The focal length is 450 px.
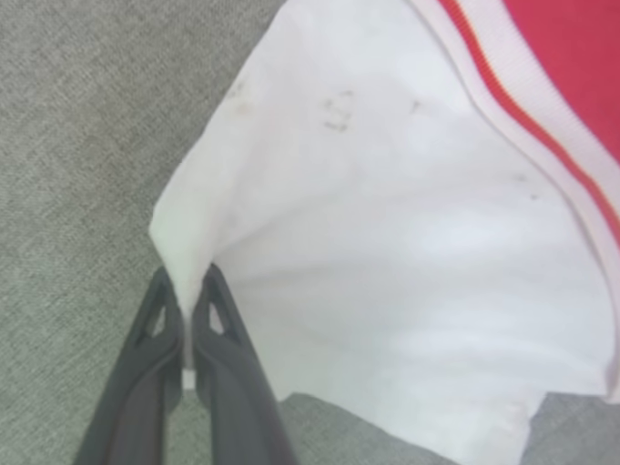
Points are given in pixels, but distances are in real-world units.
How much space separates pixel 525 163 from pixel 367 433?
0.088m

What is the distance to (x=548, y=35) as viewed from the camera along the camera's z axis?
137mm

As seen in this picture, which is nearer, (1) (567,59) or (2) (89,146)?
(2) (89,146)

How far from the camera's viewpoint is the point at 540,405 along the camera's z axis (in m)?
0.144

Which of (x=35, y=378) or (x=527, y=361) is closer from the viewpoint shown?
(x=35, y=378)

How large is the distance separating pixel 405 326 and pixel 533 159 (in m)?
0.058

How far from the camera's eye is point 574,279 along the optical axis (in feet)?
0.450

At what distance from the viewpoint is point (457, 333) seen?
0.431 ft

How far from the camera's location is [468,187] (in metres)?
0.132

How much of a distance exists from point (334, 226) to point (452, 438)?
2.85 inches

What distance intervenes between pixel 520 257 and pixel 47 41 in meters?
0.144

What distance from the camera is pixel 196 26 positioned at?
0.121m

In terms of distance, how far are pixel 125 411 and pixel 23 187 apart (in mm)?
85

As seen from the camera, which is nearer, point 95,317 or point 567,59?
point 95,317

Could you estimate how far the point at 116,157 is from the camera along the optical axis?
0.117 m

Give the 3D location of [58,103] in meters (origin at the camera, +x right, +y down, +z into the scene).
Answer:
(-0.070, -0.037, 0.114)

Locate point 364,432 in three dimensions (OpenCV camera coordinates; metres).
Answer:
(0.016, 0.058, 0.133)

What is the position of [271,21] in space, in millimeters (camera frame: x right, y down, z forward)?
(-11, -59, 125)

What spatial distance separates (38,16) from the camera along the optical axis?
114mm

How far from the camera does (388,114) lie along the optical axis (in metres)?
0.128

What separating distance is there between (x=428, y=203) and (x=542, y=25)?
0.059 meters
